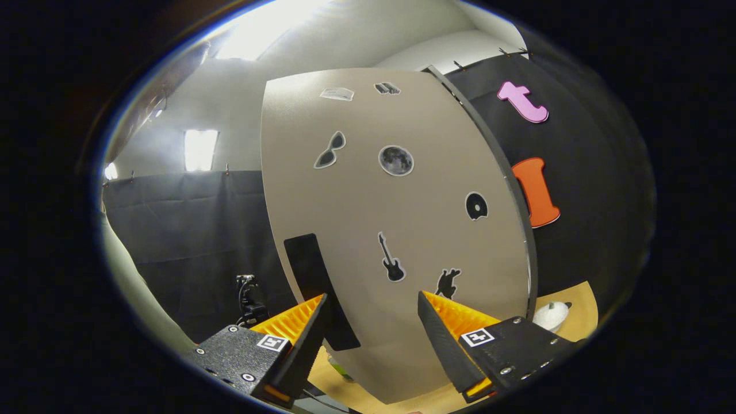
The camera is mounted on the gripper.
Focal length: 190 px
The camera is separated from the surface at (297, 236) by 145 millimeters.
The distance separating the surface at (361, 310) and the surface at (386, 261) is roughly 56 millimeters.
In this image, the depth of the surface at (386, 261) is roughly 153 millimeters.
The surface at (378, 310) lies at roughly 143 millimeters from the camera.
